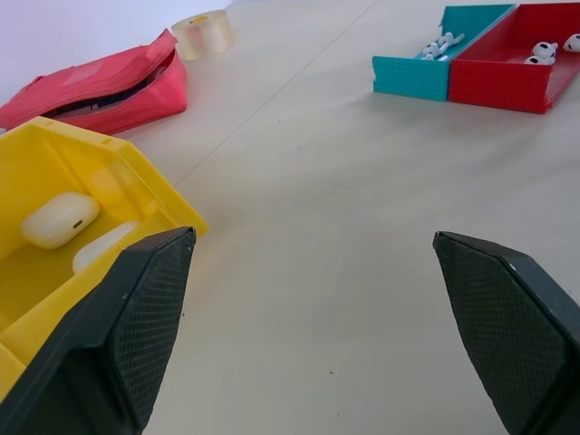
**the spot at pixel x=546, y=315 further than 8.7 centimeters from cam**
No.

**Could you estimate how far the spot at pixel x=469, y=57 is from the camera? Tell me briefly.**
Maybe 31.8 centimeters.

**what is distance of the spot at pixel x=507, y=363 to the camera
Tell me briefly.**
I'd say 6.9 centimeters.

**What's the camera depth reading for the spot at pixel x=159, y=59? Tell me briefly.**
I'd say 45.2 centimeters.

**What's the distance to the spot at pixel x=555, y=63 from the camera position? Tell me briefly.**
I'd say 32.2 centimeters.

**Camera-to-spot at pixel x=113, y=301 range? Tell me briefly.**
Approximately 6.2 centimeters.

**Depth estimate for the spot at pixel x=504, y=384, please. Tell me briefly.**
It's roughly 6.9 centimeters from the lens.

